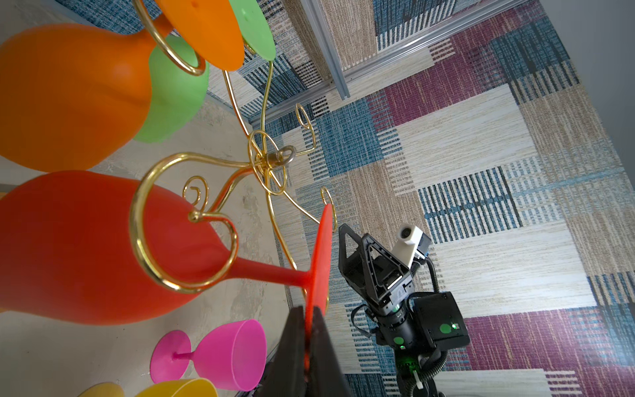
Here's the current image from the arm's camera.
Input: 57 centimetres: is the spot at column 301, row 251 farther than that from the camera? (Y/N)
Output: Y
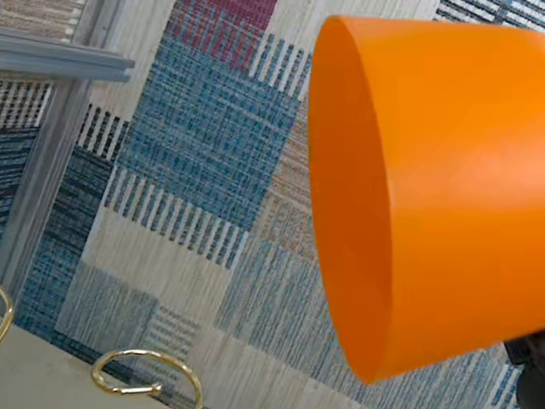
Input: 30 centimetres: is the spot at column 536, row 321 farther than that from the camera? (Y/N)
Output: N
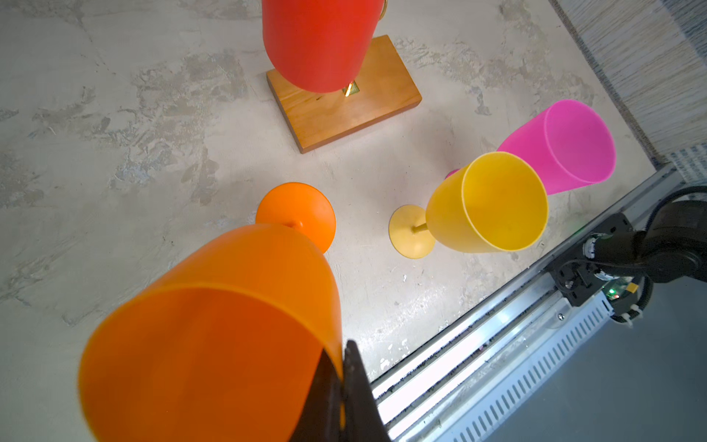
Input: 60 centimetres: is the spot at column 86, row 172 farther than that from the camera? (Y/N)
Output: N
